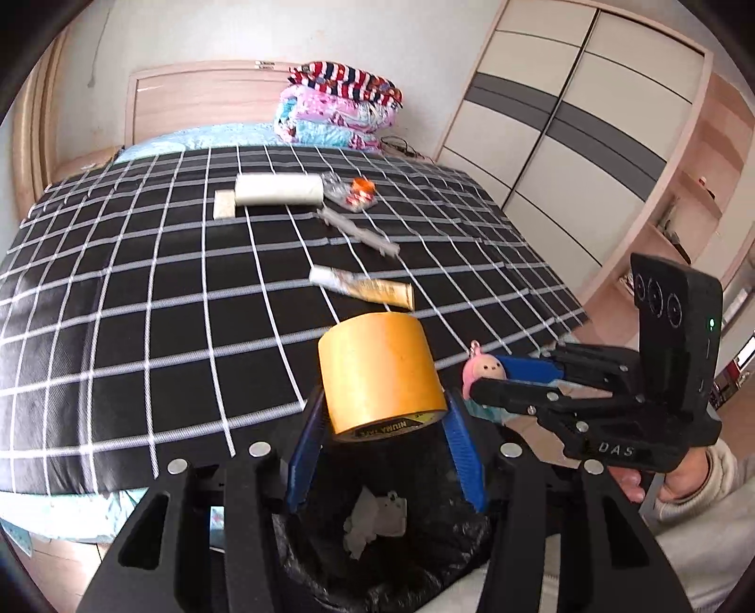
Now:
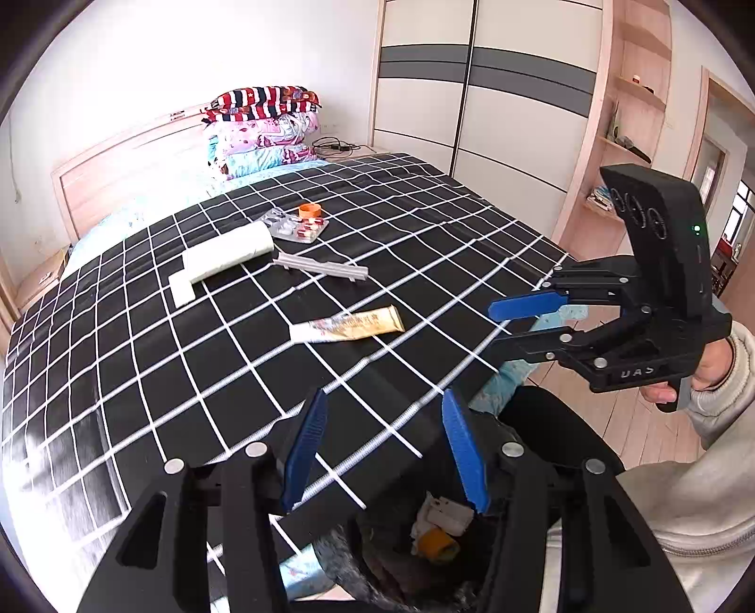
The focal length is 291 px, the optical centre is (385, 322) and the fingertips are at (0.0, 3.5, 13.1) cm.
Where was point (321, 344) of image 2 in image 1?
[335, 294]
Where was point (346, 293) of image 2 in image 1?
[373, 261]
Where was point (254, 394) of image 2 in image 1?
[256, 312]
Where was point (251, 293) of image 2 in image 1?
[287, 231]
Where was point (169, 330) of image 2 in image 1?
[199, 235]
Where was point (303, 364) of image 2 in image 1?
[311, 301]
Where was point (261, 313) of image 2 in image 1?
[290, 250]
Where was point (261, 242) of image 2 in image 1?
[314, 190]
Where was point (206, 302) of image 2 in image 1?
[243, 225]
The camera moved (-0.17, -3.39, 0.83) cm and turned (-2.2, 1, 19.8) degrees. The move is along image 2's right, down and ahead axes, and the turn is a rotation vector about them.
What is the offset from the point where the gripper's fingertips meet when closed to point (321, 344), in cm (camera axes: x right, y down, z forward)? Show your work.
Match in image 1: (335, 294)
Lens distortion: small
Without the rotation = (335, 294) rotated by (2.2, -1, -19.8) degrees = (321, 302)
Disparity in y = 302 - 344 = -42 px
Pixels from centre = 302 - 322 = -20 px
Depth = (focal length × move down - pixels from centre × move ahead) / disparity = (291 × (-3.39) - (-20) × 0.83) / (-42) = (-986.49 - (-16.6)) / (-42) = -969.89 / (-42) = 23.1 cm
Right of the camera = (x - centre x) × depth / focal length = (321 - 385) × 23.1 / 291 = -5.1 cm
Down from the camera = (y - centre y) × depth / focal length = (344 - 322) × 23.1 / 291 = 1.7 cm
From the fingertips = (right, down, depth) - fingertips = (-5.1, 1.7, 23.1) - (0.0, 3.5, 13.1) = (-5.1, -1.8, 10.0) cm
Is that point where the fingertips would close? no
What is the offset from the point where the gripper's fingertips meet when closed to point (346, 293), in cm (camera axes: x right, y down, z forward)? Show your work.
Match in image 1: (373, 261)
Lens distortion: small
Without the rotation = (373, 261) rotated by (2.2, -1, -19.8) degrees = (346, 258)
Disparity in y = 258 - 293 = -35 px
Pixels from centre = 258 - 322 = -64 px
Depth = (focal length × move down - pixels from centre × move ahead) / disparity = (291 × (-3.39) - (-64) × 0.83) / (-35) = (-986.49 - (-53.12)) / (-35) = -933.37 / (-35) = 26.7 cm
Right of the camera = (x - centre x) × depth / focal length = (346 - 385) × 26.7 / 291 = -3.6 cm
Down from the camera = (y - centre y) × depth / focal length = (293 - 322) × 26.7 / 291 = -2.7 cm
From the fingertips = (right, down, depth) - fingertips = (-3.6, -2.7, 26.7) - (0.0, 3.5, 13.1) = (-3.6, -6.2, 13.6) cm
Is that point where the fingertips would close? no
